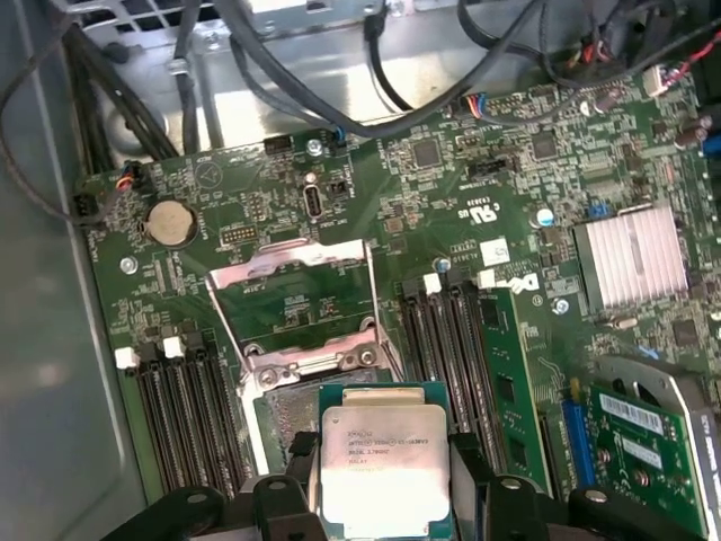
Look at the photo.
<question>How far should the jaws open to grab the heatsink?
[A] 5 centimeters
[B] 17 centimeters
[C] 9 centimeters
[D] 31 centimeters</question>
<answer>[A] 5 centimeters</answer>
